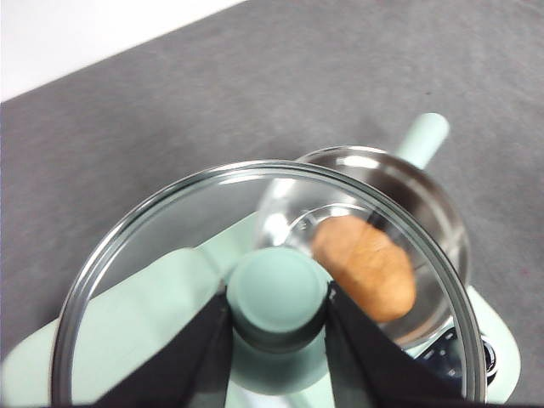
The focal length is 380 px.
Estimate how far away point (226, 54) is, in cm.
53.4
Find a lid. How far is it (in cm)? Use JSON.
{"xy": [263, 233], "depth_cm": 19.4}
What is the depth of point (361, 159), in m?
0.308
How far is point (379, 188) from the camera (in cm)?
31.7
